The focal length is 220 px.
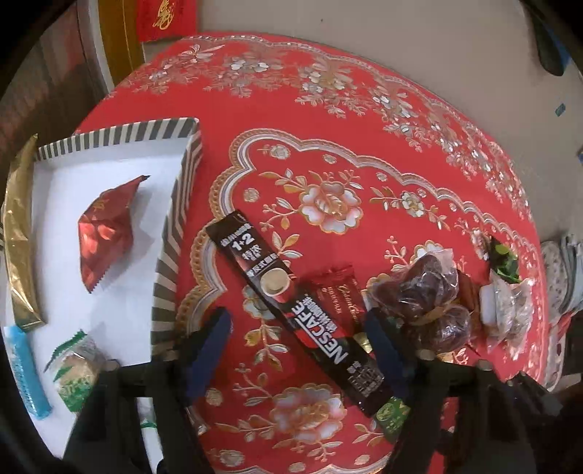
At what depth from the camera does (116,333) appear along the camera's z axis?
3.91 inches

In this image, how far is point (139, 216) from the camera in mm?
125

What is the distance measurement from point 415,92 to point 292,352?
450 millimetres

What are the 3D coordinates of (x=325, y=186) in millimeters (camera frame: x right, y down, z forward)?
(22, -49, 167)

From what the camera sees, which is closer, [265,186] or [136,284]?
[136,284]

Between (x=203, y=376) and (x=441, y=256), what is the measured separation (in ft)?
0.480

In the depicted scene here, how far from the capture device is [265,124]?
17.7 centimetres

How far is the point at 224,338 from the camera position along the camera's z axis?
3.96 inches

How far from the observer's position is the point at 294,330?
0.392 ft

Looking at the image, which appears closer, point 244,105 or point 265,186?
point 265,186

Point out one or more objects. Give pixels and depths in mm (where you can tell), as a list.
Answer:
- round table (364, 145): 195 mm
- dark red packet (338, 295): 141 mm
- green-white biscuit (76, 371)
- blue bar (27, 375)
- black Nescafe coffee stick (291, 313): 121 mm
- striped box (175, 226): 108 mm

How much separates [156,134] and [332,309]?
171mm

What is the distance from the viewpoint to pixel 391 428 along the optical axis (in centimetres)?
10.9

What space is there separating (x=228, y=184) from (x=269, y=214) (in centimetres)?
3.8

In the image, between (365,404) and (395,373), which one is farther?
(365,404)

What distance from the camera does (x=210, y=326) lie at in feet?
0.298

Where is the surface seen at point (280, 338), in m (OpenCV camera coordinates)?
(-0.010, 0.052, 0.125)

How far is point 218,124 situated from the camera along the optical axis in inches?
6.56
